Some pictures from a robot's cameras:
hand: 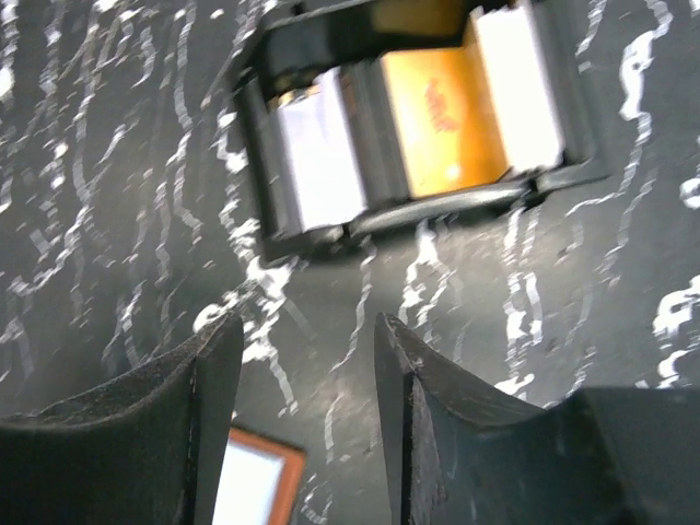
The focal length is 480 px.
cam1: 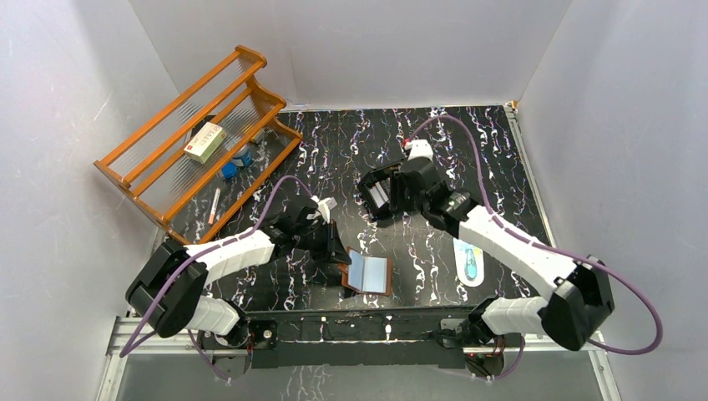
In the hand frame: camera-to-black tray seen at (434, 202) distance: 0.228 m.
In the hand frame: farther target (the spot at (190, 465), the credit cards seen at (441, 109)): The credit cards seen at (441, 109).
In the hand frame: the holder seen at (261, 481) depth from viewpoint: 0.297 m.
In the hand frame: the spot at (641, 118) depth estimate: 0.293 m.
